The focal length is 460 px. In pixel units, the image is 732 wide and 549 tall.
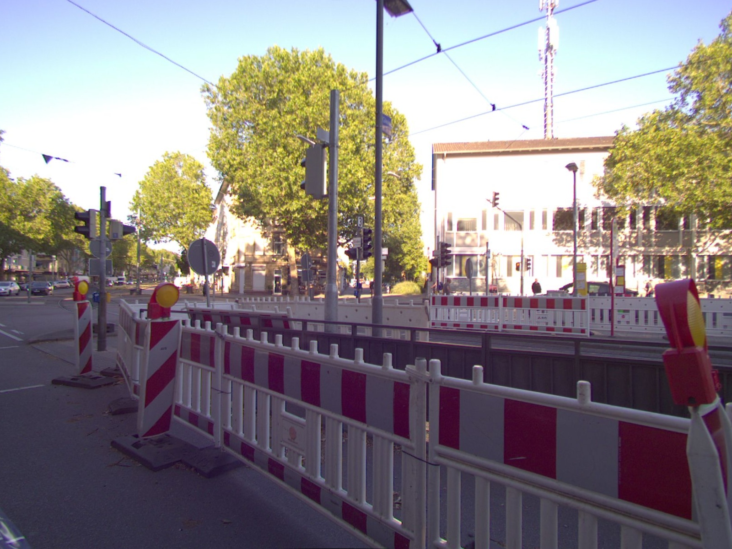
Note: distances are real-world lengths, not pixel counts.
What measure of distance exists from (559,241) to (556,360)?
31.1m

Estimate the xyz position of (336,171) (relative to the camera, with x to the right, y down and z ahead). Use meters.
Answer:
(-0.34, -1.16, 5.27)

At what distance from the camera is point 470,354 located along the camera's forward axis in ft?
32.4

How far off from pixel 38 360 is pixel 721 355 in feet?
43.4

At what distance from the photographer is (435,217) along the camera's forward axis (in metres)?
44.4

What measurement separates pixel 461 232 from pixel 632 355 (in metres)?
34.3

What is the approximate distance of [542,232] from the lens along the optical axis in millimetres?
37850

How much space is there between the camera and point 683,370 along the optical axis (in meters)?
8.13

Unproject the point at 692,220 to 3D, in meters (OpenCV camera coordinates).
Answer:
(24.91, -4.04, 36.39)

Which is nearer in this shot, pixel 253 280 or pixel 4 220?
pixel 253 280

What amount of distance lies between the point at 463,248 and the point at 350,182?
11045mm

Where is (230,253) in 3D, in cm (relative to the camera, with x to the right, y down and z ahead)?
(-1818, -279, 6017)

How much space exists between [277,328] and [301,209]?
36.9 meters

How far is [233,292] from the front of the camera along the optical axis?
56107 mm

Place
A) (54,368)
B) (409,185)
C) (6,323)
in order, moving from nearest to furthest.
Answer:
(54,368)
(6,323)
(409,185)

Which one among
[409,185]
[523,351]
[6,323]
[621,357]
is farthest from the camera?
[409,185]

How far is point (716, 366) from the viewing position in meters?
8.70

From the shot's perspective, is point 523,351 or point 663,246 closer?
point 523,351

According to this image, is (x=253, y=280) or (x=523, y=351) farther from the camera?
(x=253, y=280)

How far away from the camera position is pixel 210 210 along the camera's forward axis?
2760 inches

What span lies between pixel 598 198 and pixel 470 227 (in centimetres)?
1109

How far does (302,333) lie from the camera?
5118mm

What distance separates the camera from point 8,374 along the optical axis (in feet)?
22.8
